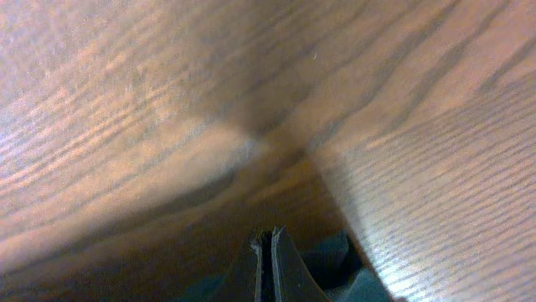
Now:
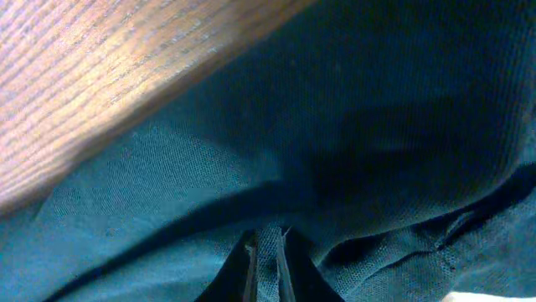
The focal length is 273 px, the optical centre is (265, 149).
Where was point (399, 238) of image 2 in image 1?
out of view
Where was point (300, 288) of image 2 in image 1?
on the gripper
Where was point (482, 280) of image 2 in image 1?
out of view
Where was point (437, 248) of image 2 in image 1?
out of view
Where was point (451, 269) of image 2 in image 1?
out of view
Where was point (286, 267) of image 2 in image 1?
on the gripper
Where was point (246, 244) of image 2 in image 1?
on the gripper
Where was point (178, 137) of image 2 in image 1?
out of view
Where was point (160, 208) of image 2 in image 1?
out of view
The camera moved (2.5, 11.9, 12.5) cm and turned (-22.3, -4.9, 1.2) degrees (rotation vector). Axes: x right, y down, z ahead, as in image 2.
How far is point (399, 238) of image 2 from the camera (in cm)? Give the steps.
In image 1: out of view, so can't triangulate
Estimated depth ≈ 11.4 cm
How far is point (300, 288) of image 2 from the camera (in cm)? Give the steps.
In image 1: it moves with the camera, so can't triangulate
Estimated depth ≈ 5.9 cm
